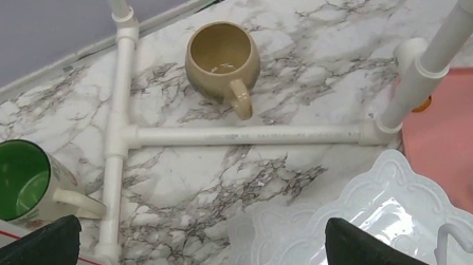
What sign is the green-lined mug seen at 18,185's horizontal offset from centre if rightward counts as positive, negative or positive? negative
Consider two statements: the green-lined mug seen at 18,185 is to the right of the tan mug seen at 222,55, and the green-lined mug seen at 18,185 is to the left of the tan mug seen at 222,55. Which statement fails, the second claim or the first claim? the first claim
